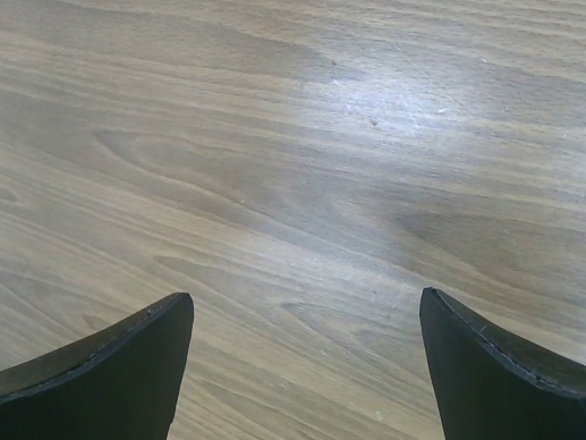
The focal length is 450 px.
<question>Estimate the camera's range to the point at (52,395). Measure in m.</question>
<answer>0.074 meters</answer>
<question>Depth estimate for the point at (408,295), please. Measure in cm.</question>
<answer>22.1 centimeters</answer>
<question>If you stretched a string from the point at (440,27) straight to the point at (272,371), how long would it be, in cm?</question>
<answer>20.5 centimeters</answer>
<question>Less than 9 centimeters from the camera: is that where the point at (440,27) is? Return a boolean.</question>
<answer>False</answer>
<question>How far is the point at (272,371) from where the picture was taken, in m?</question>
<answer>0.266 meters</answer>
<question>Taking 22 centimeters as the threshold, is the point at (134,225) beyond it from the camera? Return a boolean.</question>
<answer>True</answer>
